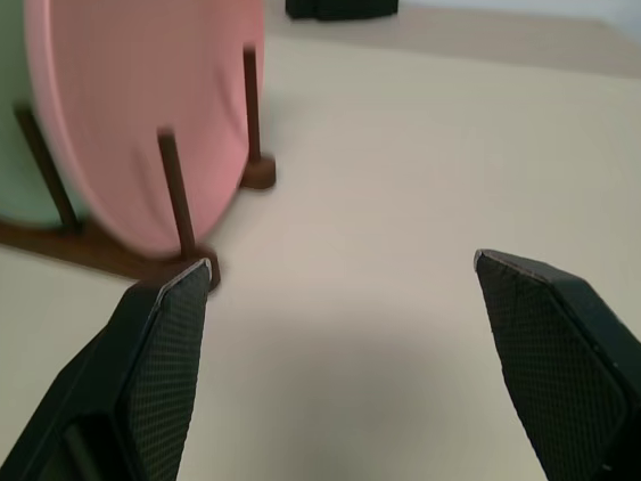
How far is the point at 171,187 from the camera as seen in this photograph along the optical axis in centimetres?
21.3

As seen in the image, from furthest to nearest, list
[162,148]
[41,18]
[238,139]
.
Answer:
[238,139] > [162,148] > [41,18]

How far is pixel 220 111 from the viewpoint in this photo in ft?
0.95

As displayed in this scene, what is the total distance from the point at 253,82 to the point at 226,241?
0.10m

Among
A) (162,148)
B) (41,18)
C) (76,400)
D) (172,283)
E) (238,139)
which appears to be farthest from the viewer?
(238,139)

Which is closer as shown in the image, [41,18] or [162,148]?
[41,18]

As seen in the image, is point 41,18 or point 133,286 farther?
point 41,18

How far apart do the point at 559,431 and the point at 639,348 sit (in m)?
0.02

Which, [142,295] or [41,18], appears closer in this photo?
[142,295]

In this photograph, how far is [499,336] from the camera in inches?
3.65

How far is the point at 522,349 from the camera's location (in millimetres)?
83

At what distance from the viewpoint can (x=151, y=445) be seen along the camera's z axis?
6.4cm

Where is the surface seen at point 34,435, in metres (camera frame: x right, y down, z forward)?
(-0.036, 0.025, 0.055)

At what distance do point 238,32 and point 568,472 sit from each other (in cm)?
29.5

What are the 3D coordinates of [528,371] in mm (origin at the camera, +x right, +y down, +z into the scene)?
(37, 23, 80)

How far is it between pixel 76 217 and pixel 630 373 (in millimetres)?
263

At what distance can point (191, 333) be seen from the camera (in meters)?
0.09

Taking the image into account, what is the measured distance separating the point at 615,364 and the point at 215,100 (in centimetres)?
27.0

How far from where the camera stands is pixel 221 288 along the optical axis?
25.4 centimetres

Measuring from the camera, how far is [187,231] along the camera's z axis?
22.8 centimetres

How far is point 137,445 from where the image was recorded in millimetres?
60

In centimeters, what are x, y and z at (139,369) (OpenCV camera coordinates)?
(-2.5, 1.8, 6.2)

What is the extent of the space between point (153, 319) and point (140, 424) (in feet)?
0.05
